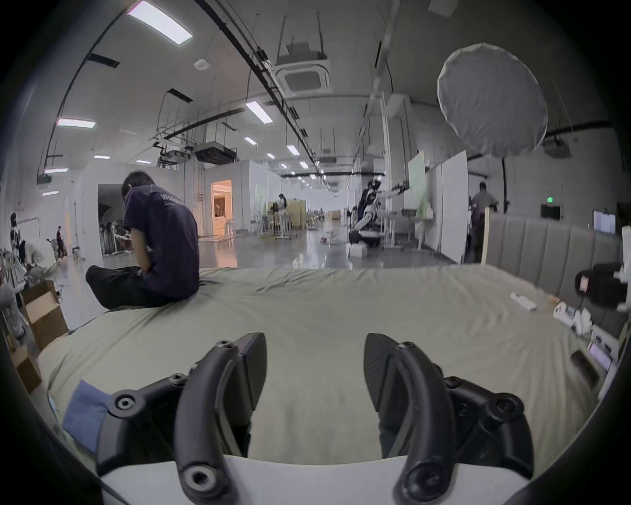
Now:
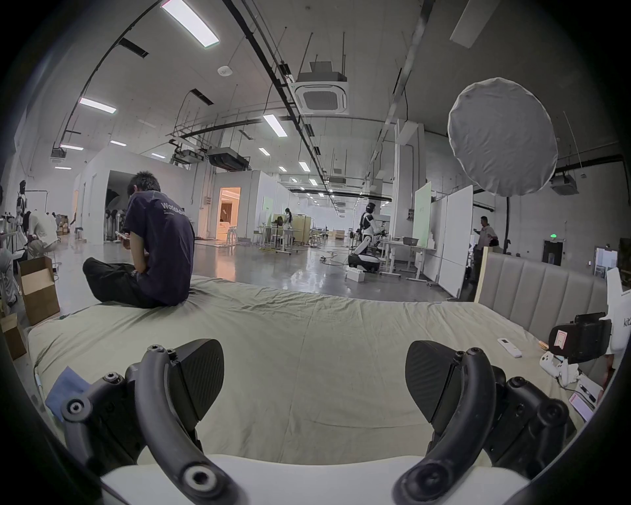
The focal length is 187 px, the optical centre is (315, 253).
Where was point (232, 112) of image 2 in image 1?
[213, 106]
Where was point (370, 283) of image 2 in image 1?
[373, 257]
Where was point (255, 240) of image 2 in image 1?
[253, 230]
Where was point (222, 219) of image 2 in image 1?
[216, 214]
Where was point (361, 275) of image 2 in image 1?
[364, 250]
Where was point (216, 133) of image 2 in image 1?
[199, 129]
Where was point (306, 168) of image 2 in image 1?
[295, 152]
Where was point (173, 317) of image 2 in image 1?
[187, 309]
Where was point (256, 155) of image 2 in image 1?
[242, 145]
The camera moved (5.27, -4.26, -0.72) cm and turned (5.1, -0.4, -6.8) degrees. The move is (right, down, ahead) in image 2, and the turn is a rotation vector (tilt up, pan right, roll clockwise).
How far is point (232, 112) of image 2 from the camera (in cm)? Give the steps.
In image 1: (213, 106)
Lens distortion: too large to triangulate
Depth by eye ~ 461.1 cm
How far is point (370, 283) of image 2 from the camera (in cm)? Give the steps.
In image 1: (373, 257)
Lens distortion: small
Without the rotation = (373, 257) rotated by (-5.1, 0.4, 6.8) degrees = (373, 281)
Disparity in x = 373 - 370 = 3 px, too small to triangulate
Depth by eye ~ 321.2 cm
